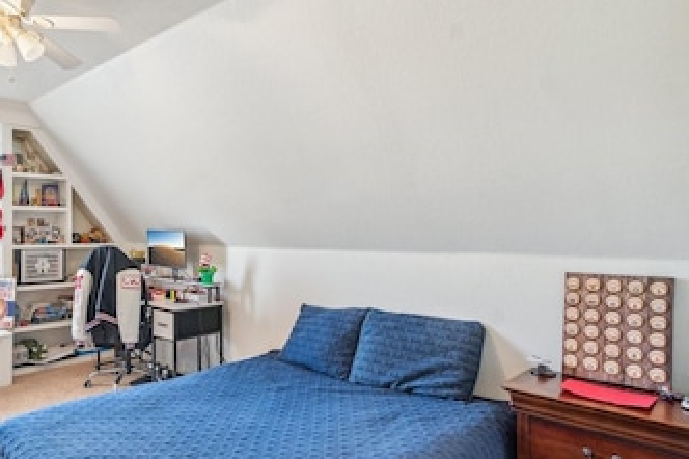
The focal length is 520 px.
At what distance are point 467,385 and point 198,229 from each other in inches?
97.8

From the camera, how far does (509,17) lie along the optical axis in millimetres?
2062

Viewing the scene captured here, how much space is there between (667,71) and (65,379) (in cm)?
448

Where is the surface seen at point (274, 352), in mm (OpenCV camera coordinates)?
(-524, 858, 3645)

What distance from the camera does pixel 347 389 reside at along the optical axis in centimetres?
294

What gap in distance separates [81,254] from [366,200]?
10.9ft

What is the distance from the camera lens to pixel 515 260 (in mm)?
3052

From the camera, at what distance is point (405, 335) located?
313 cm

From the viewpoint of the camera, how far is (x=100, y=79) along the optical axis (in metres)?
3.22

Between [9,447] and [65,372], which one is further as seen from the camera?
[65,372]

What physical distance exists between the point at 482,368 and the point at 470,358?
20 cm

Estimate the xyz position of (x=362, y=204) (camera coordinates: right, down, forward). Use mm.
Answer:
(63, -152, 3178)

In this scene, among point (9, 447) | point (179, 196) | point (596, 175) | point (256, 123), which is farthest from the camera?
point (179, 196)

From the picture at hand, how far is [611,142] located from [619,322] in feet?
2.82

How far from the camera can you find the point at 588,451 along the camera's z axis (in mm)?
2372

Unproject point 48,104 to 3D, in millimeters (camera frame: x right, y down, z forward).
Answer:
(-2456, -1040, 3832)

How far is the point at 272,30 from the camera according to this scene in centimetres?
240

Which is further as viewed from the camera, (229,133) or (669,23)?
(229,133)

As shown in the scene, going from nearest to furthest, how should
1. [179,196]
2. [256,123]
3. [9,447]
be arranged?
[9,447] → [256,123] → [179,196]

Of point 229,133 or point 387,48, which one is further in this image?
point 229,133

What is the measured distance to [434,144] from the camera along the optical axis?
2.66 metres

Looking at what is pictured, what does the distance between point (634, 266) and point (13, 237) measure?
14.6ft

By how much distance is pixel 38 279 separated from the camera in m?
4.34
